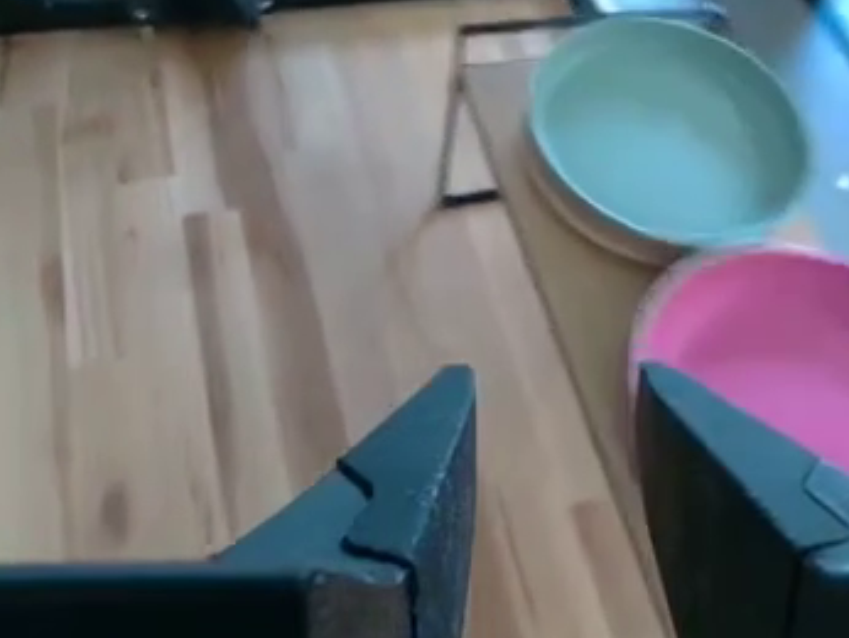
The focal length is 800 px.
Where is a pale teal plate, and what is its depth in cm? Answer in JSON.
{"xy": [671, 138], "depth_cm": 53.2}
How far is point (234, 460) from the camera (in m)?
0.54
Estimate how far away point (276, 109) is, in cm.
69.9
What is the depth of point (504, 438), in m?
0.57
